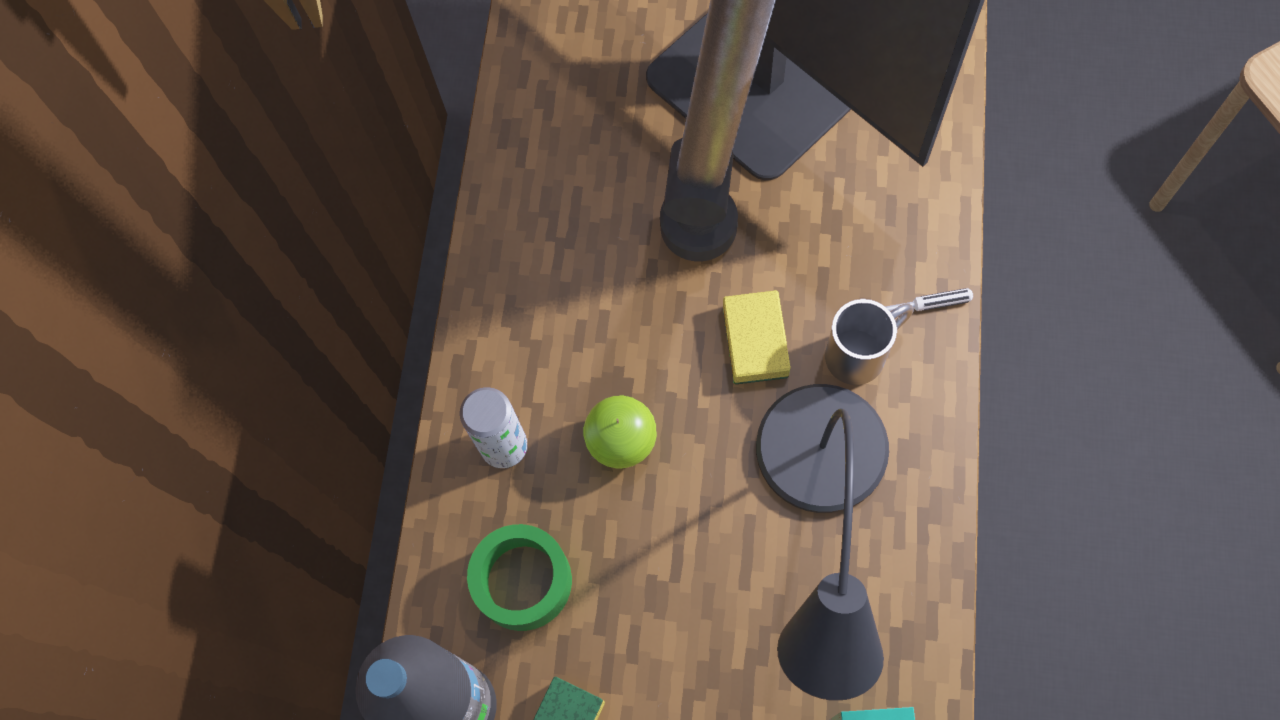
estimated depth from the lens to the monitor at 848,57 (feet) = 4.3
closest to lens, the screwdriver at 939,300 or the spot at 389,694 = spot at 389,694
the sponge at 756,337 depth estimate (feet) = 4.6
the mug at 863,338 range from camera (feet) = 4.7
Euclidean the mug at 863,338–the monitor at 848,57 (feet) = 1.0
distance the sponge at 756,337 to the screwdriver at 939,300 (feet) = 0.7
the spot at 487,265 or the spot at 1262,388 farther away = spot at 1262,388
